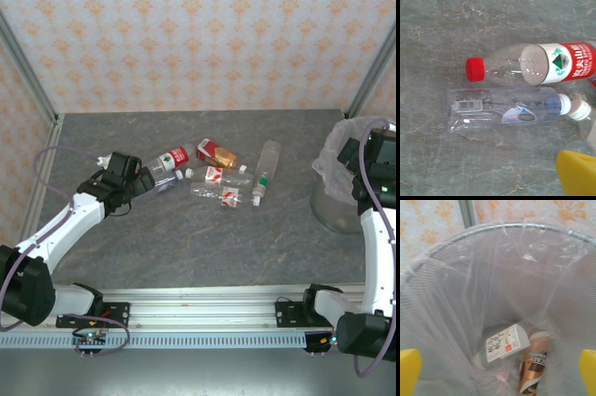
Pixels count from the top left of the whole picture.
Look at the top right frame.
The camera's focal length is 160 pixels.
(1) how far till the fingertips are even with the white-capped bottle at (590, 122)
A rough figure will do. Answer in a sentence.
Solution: The fingertips would come level with the white-capped bottle at (590, 122) after a forward move of 13 centimeters.
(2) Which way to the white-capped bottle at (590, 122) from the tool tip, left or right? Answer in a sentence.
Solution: Relative to the gripper, the white-capped bottle at (590, 122) is on the right.
